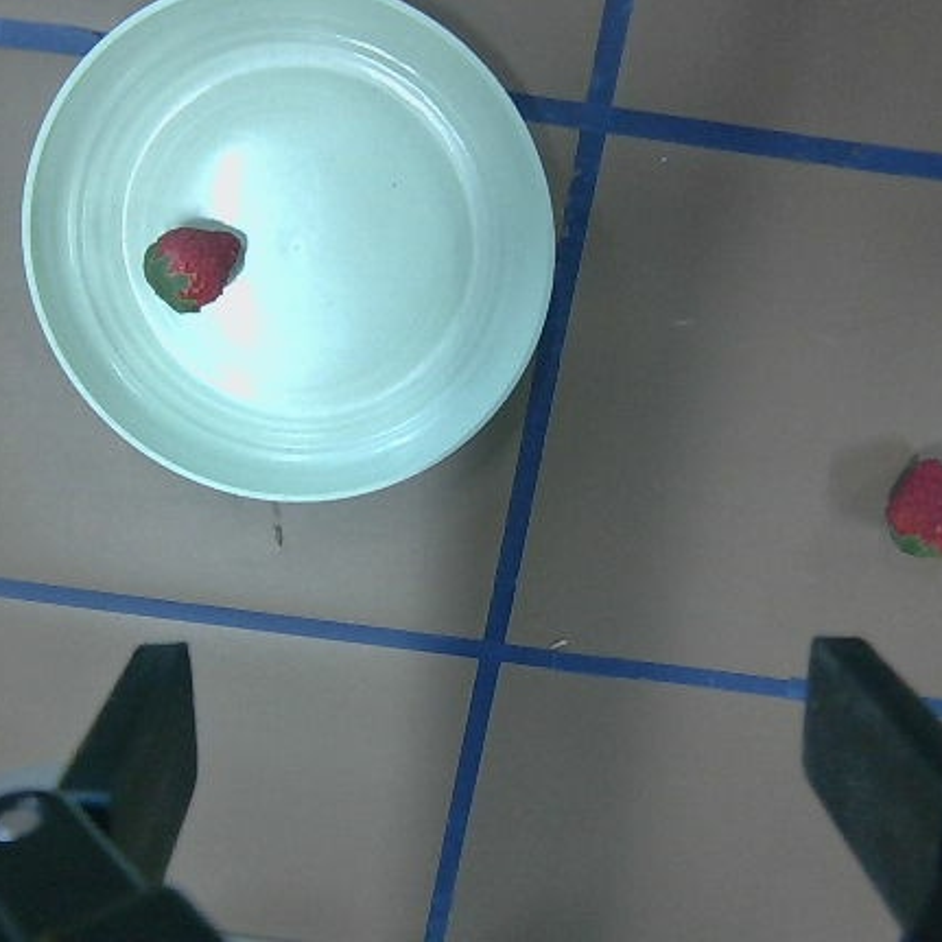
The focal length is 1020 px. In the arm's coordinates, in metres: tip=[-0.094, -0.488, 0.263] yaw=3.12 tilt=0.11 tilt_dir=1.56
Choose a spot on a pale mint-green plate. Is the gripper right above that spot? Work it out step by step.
Pale mint-green plate: at (298, 110)
Where the gripper would land: (466, 312)
Offset right in the image: about -0.063 m
Offset up in the image: about 0.077 m
Image right, in the arm's axes = (cos(yaw), sin(yaw)) = (cos(3.12), sin(3.12)) = (-1.000, 0.022)
Image up, in the arm's axes = (-sin(yaw), cos(yaw)) = (-0.022, -1.000)
Move = offset right * image right + offset up * image up = -0.063 * (-1.000, 0.022) + 0.077 * (-0.022, -1.000) = (0.061, -0.078) m
New position = tip + move = (-0.094, -0.488) + (0.061, -0.078) = (-0.033, -0.566) m
Distance to move = sqrt(0.061^2 + (-0.078)^2) = 0.099 m
Lined up (within 0.02 m)? 0.099 >= 0.02, so no
